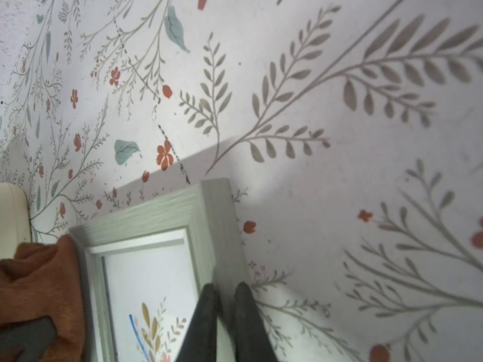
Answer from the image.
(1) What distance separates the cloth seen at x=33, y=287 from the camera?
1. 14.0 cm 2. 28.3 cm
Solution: 1.
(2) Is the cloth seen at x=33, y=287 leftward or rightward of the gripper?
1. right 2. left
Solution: 2.
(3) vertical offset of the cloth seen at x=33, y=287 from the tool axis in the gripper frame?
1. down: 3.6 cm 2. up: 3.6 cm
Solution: 1.
